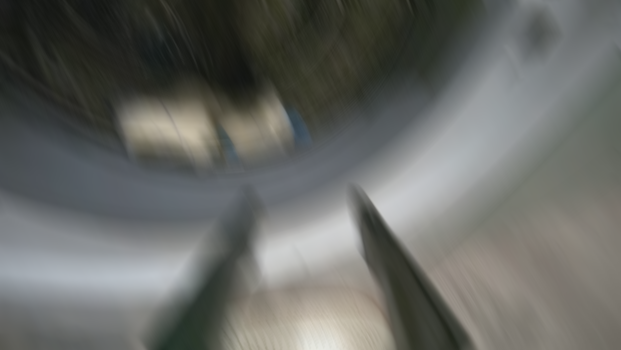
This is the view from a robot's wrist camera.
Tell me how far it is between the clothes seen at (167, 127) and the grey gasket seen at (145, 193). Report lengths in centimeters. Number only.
6.1
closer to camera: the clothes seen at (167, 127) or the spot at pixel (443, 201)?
clothes seen at (167, 127)
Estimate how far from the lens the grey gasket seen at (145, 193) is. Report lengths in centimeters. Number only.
20.2
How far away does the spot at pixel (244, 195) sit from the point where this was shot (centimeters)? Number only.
23.2
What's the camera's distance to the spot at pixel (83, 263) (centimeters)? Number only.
20.1
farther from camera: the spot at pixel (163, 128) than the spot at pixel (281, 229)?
no
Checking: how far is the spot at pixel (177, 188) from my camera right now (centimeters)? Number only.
21.9
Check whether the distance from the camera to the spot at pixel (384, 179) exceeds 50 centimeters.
no
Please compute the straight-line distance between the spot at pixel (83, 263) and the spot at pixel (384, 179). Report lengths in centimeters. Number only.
28.3
